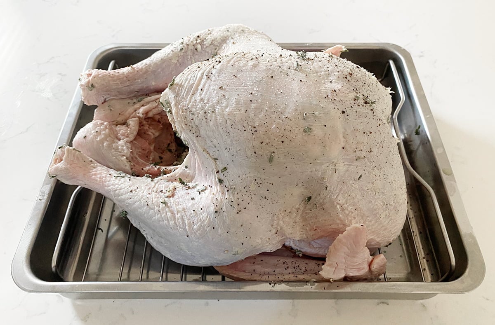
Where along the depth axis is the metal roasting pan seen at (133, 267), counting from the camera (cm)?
50.4 cm.
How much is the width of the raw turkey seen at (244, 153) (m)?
0.269 m.
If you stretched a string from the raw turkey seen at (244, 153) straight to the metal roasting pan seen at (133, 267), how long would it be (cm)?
18.5 cm.
